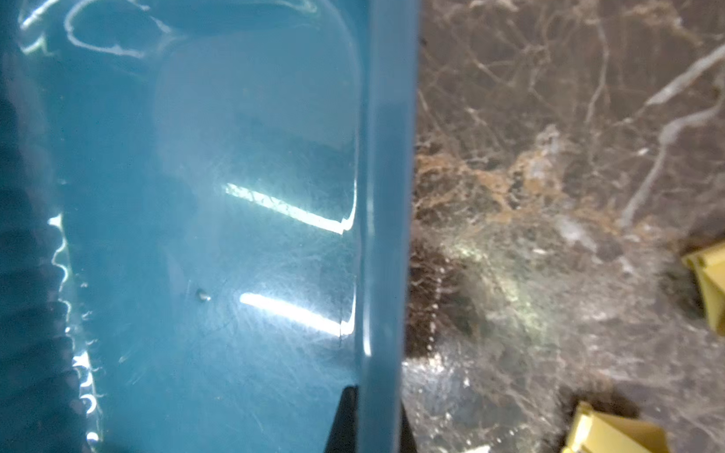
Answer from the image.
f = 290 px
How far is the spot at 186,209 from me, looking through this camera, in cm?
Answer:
11.6 cm from the camera.
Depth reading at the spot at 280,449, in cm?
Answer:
The depth is 12.7 cm.
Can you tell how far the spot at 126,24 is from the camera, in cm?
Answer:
Looks like 10.8 cm.
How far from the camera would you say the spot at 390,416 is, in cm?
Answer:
Estimated at 7.6 cm.
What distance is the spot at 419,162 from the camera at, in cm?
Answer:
10.2 cm or so.
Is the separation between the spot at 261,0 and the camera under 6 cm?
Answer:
No.
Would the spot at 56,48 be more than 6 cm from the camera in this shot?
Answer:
Yes.
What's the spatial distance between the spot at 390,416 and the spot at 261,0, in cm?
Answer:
About 12.5 cm.
